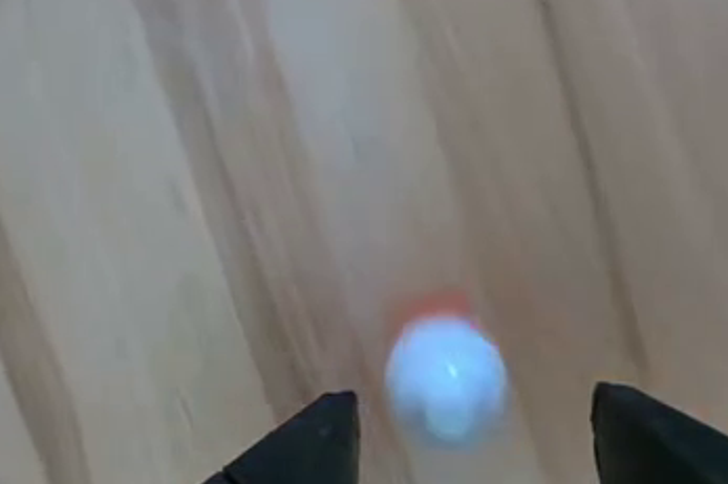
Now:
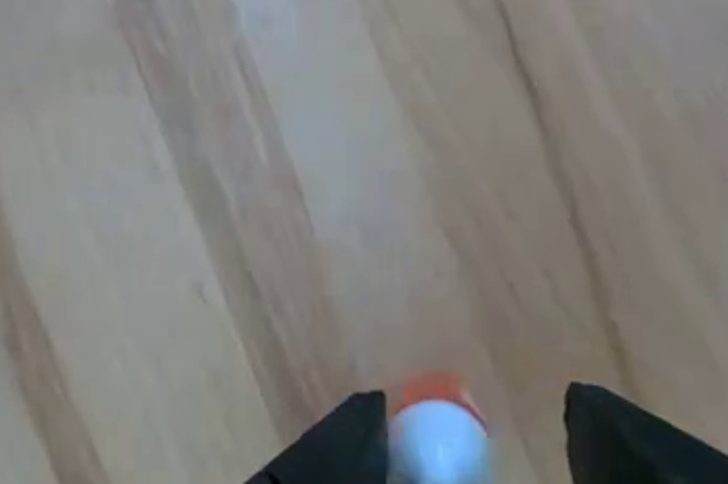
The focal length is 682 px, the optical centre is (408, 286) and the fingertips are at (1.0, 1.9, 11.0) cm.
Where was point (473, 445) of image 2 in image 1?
[484, 368]
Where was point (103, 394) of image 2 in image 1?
[68, 306]
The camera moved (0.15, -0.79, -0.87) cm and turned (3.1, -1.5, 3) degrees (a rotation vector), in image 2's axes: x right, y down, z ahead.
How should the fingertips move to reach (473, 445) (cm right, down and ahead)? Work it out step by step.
In image 1: (484, 368)
Lens distortion: small
Without the rotation = (484, 368) rotated by (-3.1, 1.5, -3) degrees = (508, 401)
Shift in y = 401 - 445 = -44 px
Pixels from centre = 401 - 286 = 115 px
Depth = (focal length * move down - pixels from centre * move ahead) / shift = (682 * (-0.79) - 115 * (-0.87)) / (-44) = (-538.78 - (-100.05)) / (-44) = -438.73 / (-44) = 10.0 cm
Right of the camera = (x - centre x) * depth / focal length = (473 - 408) * 10.0 / 682 = 1.0 cm
Down from the camera = (y - centre y) * depth / focal length = (445 - 286) * 10.0 / 682 = 2.3 cm
From the fingertips = (right, down, depth) - fingertips = (1.0, 2.3, 10.0) - (1.0, 1.9, 11.0) = (0.0, 0.4, -1.0) cm
Is that point where the fingertips would close? yes
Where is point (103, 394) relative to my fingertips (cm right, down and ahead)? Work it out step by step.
In image 1: (68, 306)
Lens distortion: small
Without the rotation = (68, 306) rotated by (-3.1, 1.5, -3) degrees = (91, 360)
Shift in y = 360 - 394 = -34 px
Pixels from centre = 360 - 286 = 74 px
Depth = (focal length * move down - pixels from centre * move ahead) / shift = (682 * (-0.79) - 74 * (-0.87)) / (-34) = (-538.78 - (-64.38)) / (-34) = -474.4 / (-34) = 14.0 cm
Right of the camera = (x - centre x) * depth / focal length = (103 - 408) * 14.0 / 682 = -6.3 cm
Down from the camera = (y - centre y) * depth / focal length = (394 - 286) * 14.0 / 682 = 2.2 cm
From the fingertips = (right, down, depth) - fingertips = (-6.3, 2.2, 14.0) - (1.0, 1.9, 11.0) = (-7.3, 0.3, 3.0) cm
Is that point where the fingertips would close? no
